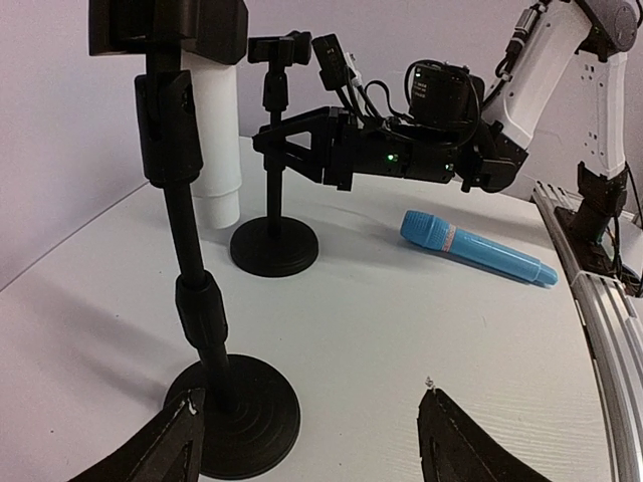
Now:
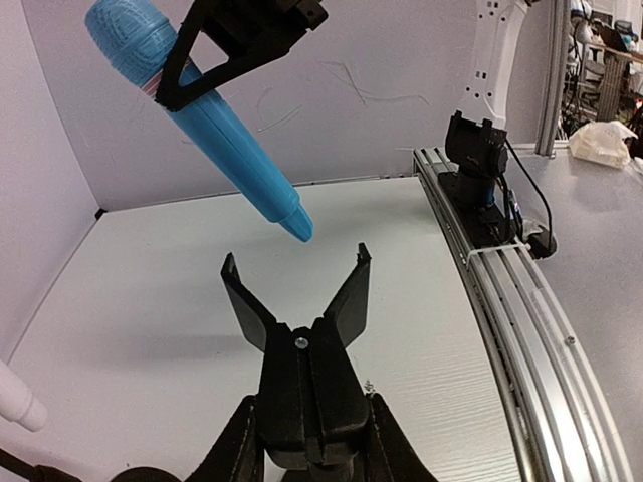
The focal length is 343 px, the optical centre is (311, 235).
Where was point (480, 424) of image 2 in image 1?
[584, 405]
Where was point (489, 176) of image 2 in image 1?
[607, 214]
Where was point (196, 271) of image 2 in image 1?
[332, 206]
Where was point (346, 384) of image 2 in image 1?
on the gripper
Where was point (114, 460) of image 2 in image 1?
hidden
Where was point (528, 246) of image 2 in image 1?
[624, 285]
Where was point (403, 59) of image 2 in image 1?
[553, 98]
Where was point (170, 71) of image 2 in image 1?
moved
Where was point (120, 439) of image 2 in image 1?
hidden
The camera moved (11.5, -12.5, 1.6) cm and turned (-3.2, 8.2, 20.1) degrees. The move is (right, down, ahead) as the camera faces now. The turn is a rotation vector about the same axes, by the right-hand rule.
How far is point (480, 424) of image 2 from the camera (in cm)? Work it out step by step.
Same point in image 1: (584, 405)
Lens distortion: too large to triangulate
Depth ≈ 27.0 cm
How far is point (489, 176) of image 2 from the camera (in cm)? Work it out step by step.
Same point in image 1: (607, 214)
Lens distortion: too large to triangulate
Depth ≈ 43.7 cm
